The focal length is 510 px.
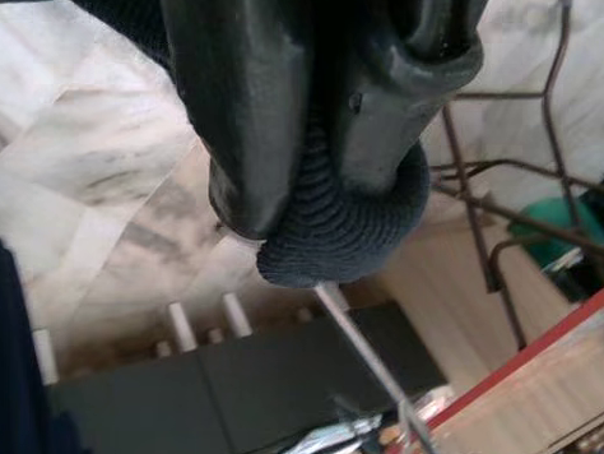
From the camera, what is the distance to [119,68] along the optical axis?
0.904m

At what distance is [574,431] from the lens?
1490mm

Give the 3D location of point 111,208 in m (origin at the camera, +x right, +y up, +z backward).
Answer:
(-0.444, 0.042, -1.159)

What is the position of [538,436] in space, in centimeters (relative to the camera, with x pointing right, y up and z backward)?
(67.4, -59.8, -142.8)

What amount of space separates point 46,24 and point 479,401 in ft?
3.194

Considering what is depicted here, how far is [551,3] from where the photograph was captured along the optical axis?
4.489 ft

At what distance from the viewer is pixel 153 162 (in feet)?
3.660

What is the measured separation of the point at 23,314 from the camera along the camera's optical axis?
2.784ft

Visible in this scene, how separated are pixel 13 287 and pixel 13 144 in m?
0.264

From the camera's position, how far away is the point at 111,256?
1.293m

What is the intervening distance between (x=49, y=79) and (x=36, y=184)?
9.59 inches

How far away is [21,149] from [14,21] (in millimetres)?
250

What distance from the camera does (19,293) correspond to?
86.7cm

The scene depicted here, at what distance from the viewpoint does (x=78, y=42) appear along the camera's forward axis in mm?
836

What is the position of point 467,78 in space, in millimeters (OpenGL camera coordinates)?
(23, 20, -72)

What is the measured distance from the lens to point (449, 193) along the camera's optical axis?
111.6 cm
